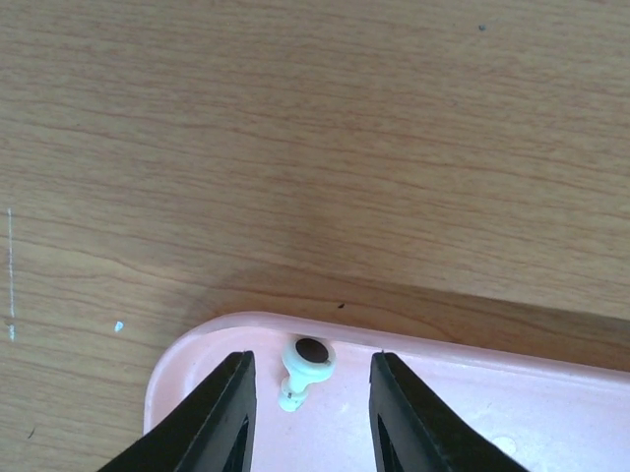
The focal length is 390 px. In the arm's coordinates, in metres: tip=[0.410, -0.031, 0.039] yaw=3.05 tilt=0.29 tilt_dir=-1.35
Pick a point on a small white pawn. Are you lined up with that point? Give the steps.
Small white pawn: at (309, 359)
Spot straight below the gripper: (317, 357)
Gap right in the image ≈ -0.003 m
Gap up in the image ≈ -0.001 m
Image right, in the arm's axes = (cos(yaw), sin(yaw)) = (cos(3.05), sin(3.05)) = (-0.996, 0.091)
Image up, in the arm's axes = (-sin(yaw), cos(yaw)) = (-0.091, -0.996)
Move = gap right × image right + gap up × image up = -0.003 × (-0.996, 0.091) + (-0.001) × (-0.091, -0.996) = (0.003, 0.001) m
New position = tip + move = (0.410, -0.031) + (0.003, 0.001) = (0.413, -0.030) m
Length of the move = √(0.003² + 0.001²) = 0.003 m
Lined up (within 0.02 m)? 0.003 < 0.02, so yes
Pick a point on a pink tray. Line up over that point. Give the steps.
Pink tray: at (558, 415)
Spot straight below the gripper: (317, 357)
Gap right in the image ≈ 0.070 m
Gap up in the image ≈ -0.022 m
Image right, in the arm's axes = (cos(yaw), sin(yaw)) = (cos(3.05), sin(3.05)) = (-0.996, 0.091)
Image up, in the arm's axes = (-sin(yaw), cos(yaw)) = (-0.091, -0.996)
Move = gap right × image right + gap up × image up = 0.070 × (-0.996, 0.091) + (-0.022) × (-0.091, -0.996) = (-0.068, 0.028) m
New position = tip + move = (0.410, -0.031) + (-0.068, 0.028) = (0.342, -0.003) m
Length of the move = √((-0.068)² + 0.028²) = 0.074 m
Already lined up (within 0.02 m)? 0.074 ≥ 0.02, so no
